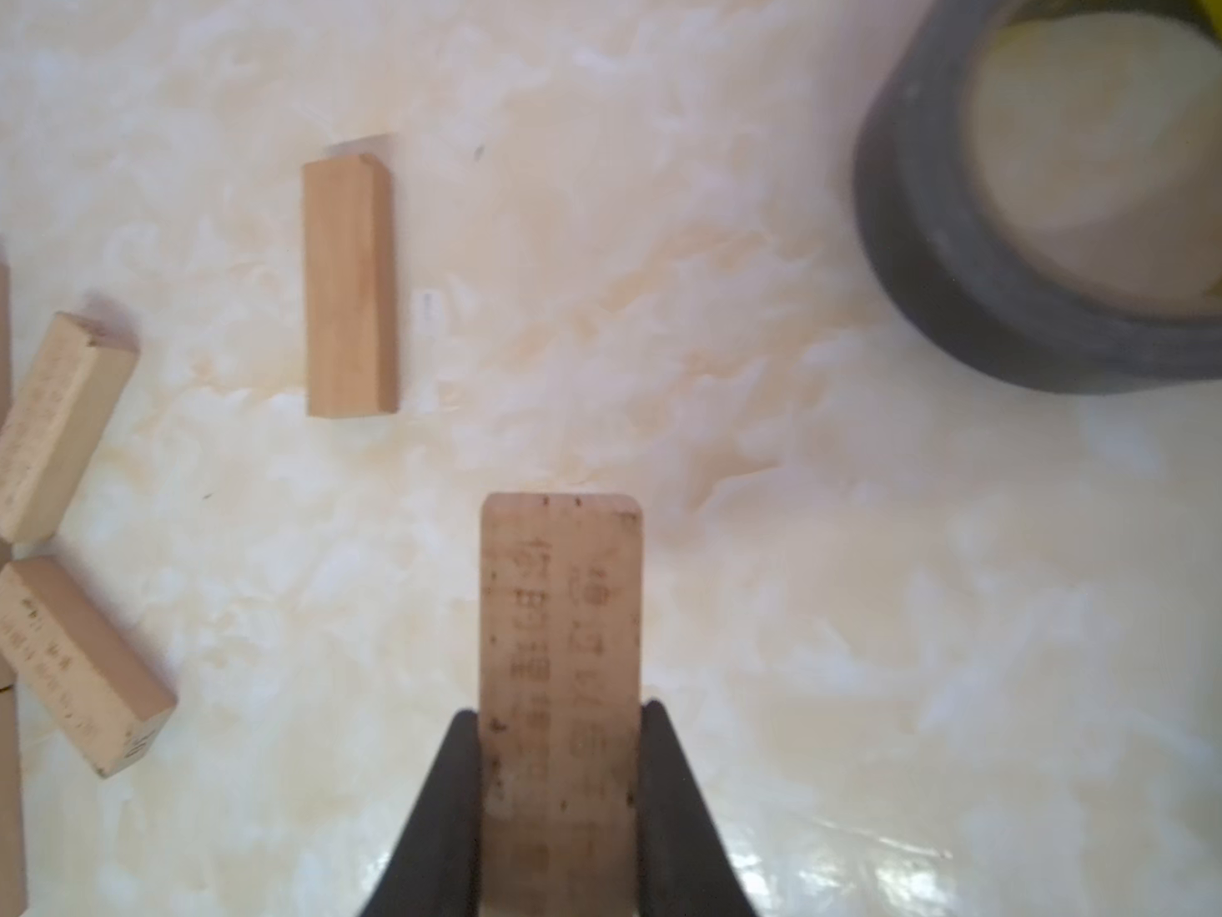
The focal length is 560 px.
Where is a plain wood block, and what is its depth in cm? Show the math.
Pixel: (108, 703)
Endpoints: (0, 575), (147, 748)
Size in pixels = sqrt((147 - 0)^2 + (748 - 575)^2) = 227 px
Actual size ≈ 7.8 cm
Depth = focal length * actual size / size in pixels = 560 * 7.8 / 227 = 19.2 cm
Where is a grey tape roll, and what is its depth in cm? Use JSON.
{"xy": [1004, 318], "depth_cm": 11.8}
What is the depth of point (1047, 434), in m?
0.142
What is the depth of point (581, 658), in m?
0.080
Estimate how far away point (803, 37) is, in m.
0.160
